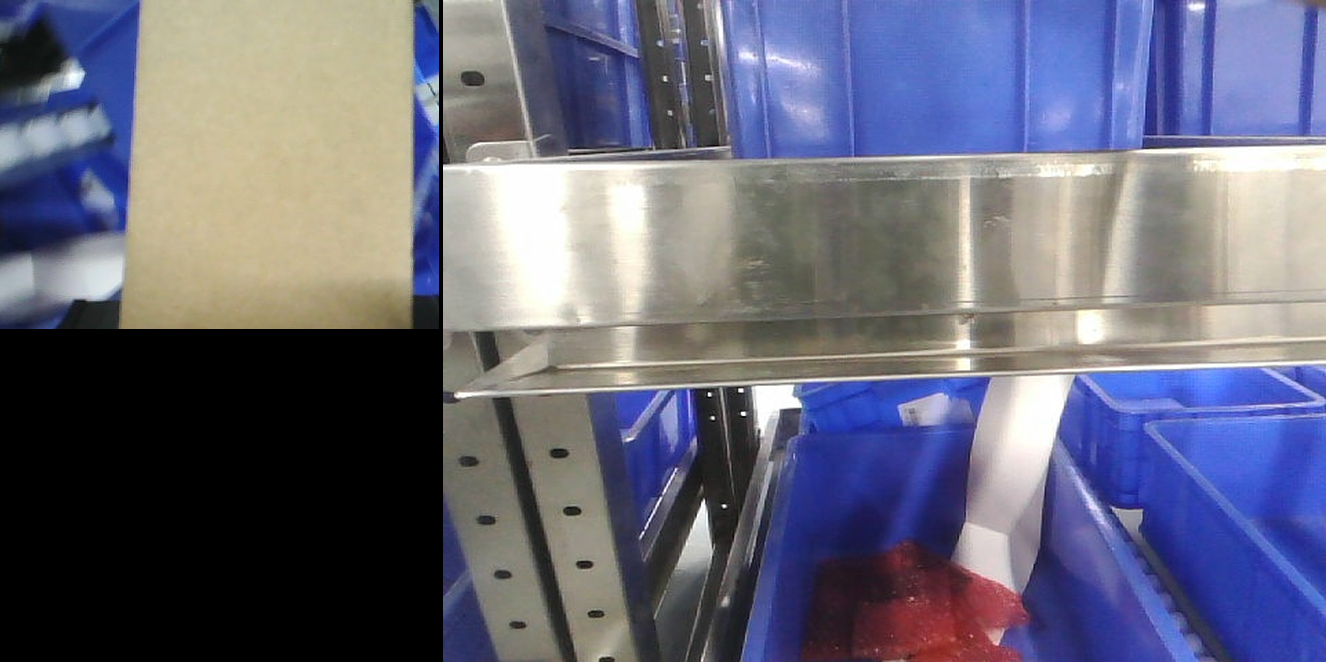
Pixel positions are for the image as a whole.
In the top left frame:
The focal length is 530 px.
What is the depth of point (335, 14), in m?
0.096
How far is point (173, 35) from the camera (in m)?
0.097
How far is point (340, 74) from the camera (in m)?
0.093
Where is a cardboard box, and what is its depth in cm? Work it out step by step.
Pixel: (270, 207)
Edge pixels: (130, 206), (412, 206)
Size in the image = 412 - 130 = 282 px
True size: about 5.0 cm
Distance = focal length * true size / size in the image = 530 * 5.0 / 282 = 9.4 cm
